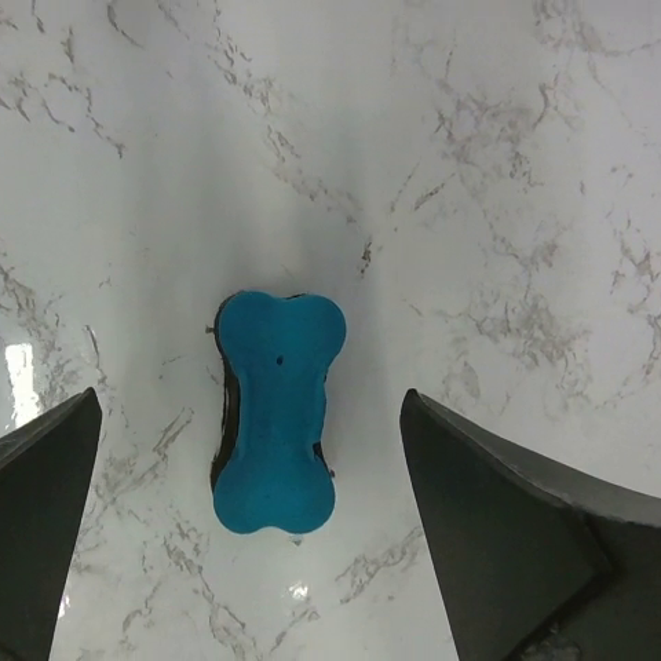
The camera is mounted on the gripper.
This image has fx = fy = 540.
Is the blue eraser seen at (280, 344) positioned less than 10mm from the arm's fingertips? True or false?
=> False.
